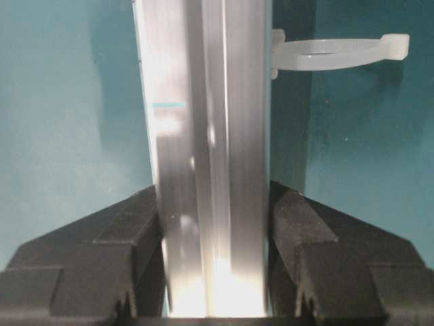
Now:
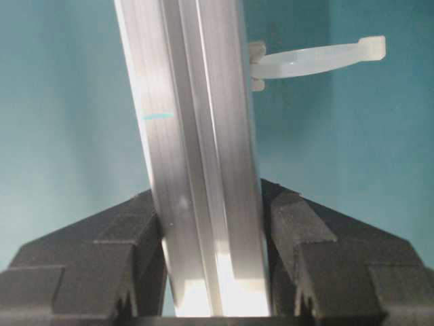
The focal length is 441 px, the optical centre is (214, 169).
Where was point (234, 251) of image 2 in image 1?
moved
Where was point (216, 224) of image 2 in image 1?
moved
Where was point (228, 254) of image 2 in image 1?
moved
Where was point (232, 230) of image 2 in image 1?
moved
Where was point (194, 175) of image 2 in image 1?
moved
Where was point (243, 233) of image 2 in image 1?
moved
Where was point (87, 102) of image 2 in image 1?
[19, 178]
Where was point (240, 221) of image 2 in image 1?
moved
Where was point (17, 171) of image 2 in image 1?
out of view
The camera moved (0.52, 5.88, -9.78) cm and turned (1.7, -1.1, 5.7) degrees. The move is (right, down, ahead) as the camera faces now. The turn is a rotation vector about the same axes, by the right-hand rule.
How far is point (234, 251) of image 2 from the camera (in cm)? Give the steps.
Same point in image 1: it moved, so can't triangulate
Estimated depth ≈ 12.0 cm
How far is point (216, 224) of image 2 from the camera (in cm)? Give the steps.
Same point in image 1: it moved, so can't triangulate
Estimated depth ≈ 11.9 cm
